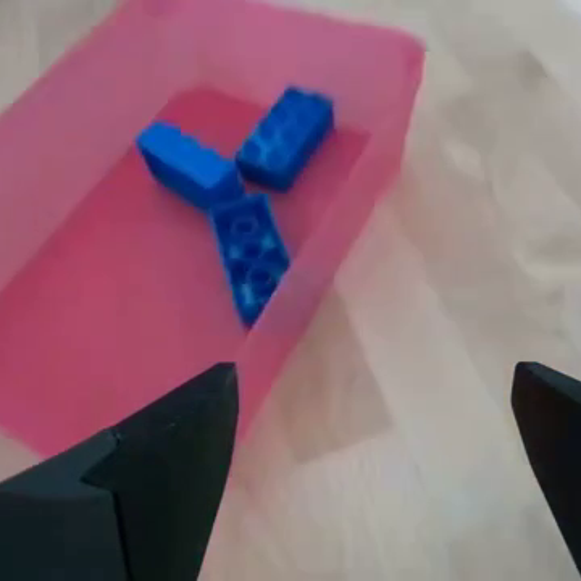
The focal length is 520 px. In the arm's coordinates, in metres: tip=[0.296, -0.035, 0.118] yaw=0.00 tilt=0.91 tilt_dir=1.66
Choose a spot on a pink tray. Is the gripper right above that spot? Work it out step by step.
Pink tray: pixel (29, 288)
Where the gripper would land: (384, 497)
Error right in the image ≈ -0.189 m
Error up in the image ≈ 0.111 m
Image right, in the arm's axes = (cos(yaw), sin(yaw)) = (cos(0.00), sin(0.00)) = (1.000, 0.000)
Image up, in the arm's axes = (-sin(yaw), cos(yaw)) = (0.000, 1.000)
Move = error right × image right + error up × image up = -0.189 × (1.000, 0.000) + 0.111 × (0.000, 1.000) = (-0.189, 0.111) m
New position = tip + move = (0.296, -0.035) + (-0.189, 0.111) = (0.107, 0.076) m
Length of the move = √((-0.189)² + 0.111²) = 0.219 m
Lined up (within 0.02 m)? 0.219 ≥ 0.02, so no
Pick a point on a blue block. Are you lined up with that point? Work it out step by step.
Blue block: pixel (288, 134)
Where the gripper would land: (384, 497)
Error right in the image ≈ -0.045 m
Error up in the image ≈ 0.194 m
Image right, in the arm's axes = (cos(yaw), sin(yaw)) = (cos(0.00), sin(0.00)) = (1.000, 0.000)
Image up, in the arm's axes = (-sin(yaw), cos(yaw)) = (0.000, 1.000)
Move = error right × image right + error up × image up = -0.045 × (1.000, 0.000) + 0.194 × (0.000, 1.000) = (-0.045, 0.194) m
New position = tip + move = (0.296, -0.035) + (-0.045, 0.194) = (0.251, 0.159) m
Length of the move = √((-0.045)² + 0.194²) = 0.199 m
Lined up (within 0.02 m)? 0.199 ≥ 0.02, so no
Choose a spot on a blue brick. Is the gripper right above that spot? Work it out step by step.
Blue brick: pixel (255, 260)
Where the gripper would land: (384, 497)
Error right in the image ≈ -0.057 m
Error up in the image ≈ 0.106 m
Image right, in the arm's axes = (cos(yaw), sin(yaw)) = (cos(0.00), sin(0.00)) = (1.000, 0.000)
Image up, in the arm's axes = (-sin(yaw), cos(yaw)) = (0.000, 1.000)
Move = error right × image right + error up × image up = -0.057 × (1.000, 0.000) + 0.106 × (0.000, 1.000) = (-0.057, 0.106) m
New position = tip + move = (0.296, -0.035) + (-0.057, 0.106) = (0.239, 0.071) m
Length of the move = √((-0.057)² + 0.106²) = 0.120 m
Lined up (within 0.02 m)? 0.120 ≥ 0.02, so no
